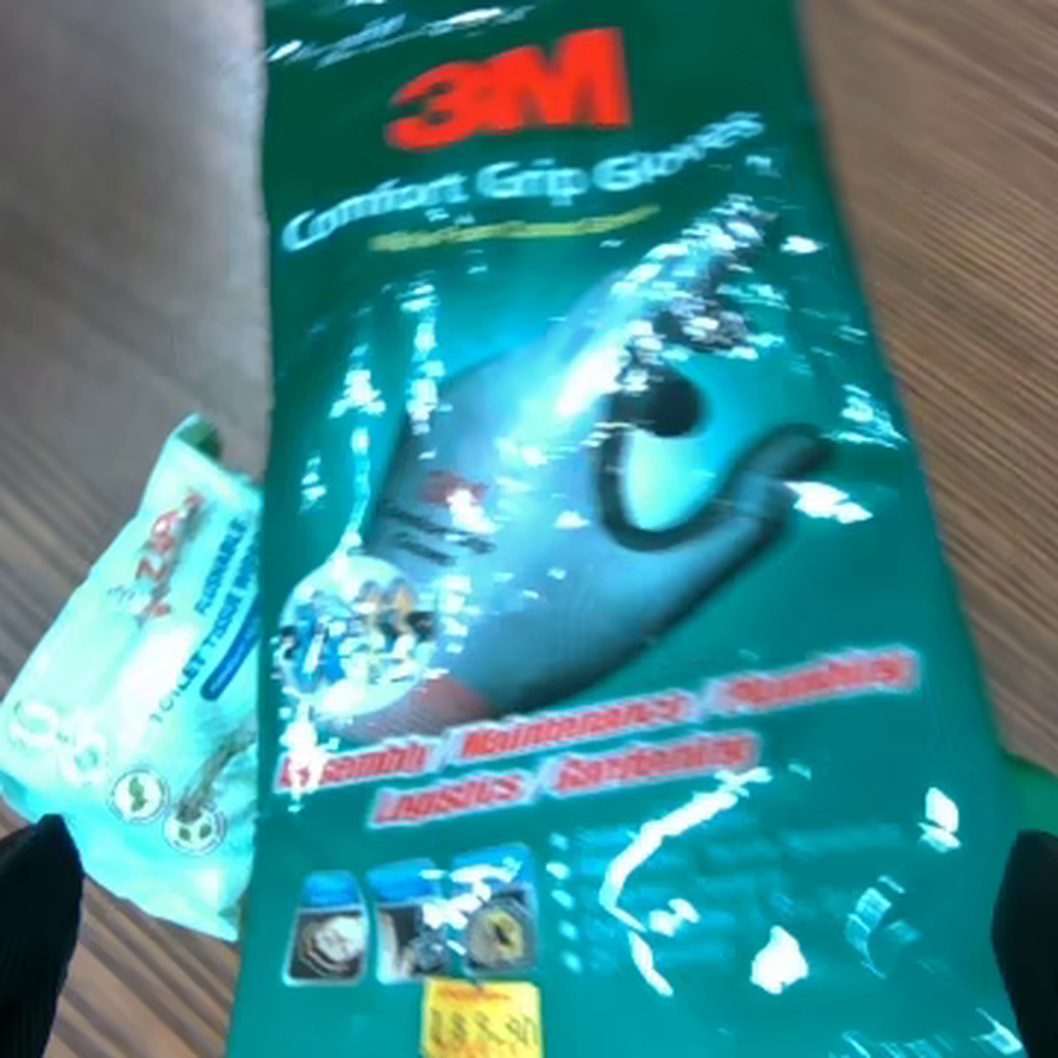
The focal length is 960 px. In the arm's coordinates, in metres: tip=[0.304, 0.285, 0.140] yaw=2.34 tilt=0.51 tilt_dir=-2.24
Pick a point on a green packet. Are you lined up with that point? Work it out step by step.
Green packet: at (642, 797)
Where the gripper would land: (569, 755)
Gap right in the picture ≈ 0.014 m
Gap up in the picture ≈ -0.006 m
Picture right, in the arm's axes = (cos(yaw), sin(yaw)) = (cos(2.34), sin(2.34)) = (-0.696, 0.718)
Picture up, in the arm's axes = (-sin(yaw), cos(yaw)) = (-0.718, -0.696)
Move = gap right * picture right + gap up * picture up = 0.014 * (-0.696, 0.718) + (-0.006) * (-0.718, -0.696) = (-0.005, 0.014) m
Target = tip + move = (0.304, 0.285) + (-0.005, 0.014) = (0.299, 0.299) m
Length of the move = sqrt((-0.005)^2 + 0.014^2) = 0.015 m
Lined up (within 0.02 m)? 0.015 < 0.02, so yes
